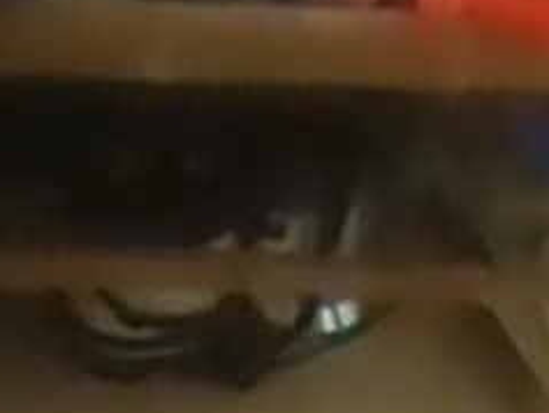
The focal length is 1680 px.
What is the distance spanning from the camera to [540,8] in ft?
3.89

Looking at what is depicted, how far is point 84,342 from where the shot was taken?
1408 millimetres

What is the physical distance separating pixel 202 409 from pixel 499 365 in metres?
0.26

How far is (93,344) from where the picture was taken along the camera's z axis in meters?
1.42

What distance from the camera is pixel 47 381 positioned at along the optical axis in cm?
140.1

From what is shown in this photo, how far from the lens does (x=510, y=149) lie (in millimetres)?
1748

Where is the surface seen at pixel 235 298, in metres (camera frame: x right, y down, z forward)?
(-0.033, 0.078, 1.436)

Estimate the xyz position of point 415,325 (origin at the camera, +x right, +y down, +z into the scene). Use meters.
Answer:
(0.125, 0.105, 1.479)

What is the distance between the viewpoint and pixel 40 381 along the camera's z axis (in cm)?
140.1

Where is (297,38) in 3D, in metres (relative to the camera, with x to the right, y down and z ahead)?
(0.016, -0.113, 1.128)

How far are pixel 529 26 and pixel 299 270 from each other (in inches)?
13.84

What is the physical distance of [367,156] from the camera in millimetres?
1648

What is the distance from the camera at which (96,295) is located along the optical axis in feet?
4.49

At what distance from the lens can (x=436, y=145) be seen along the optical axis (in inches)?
66.53
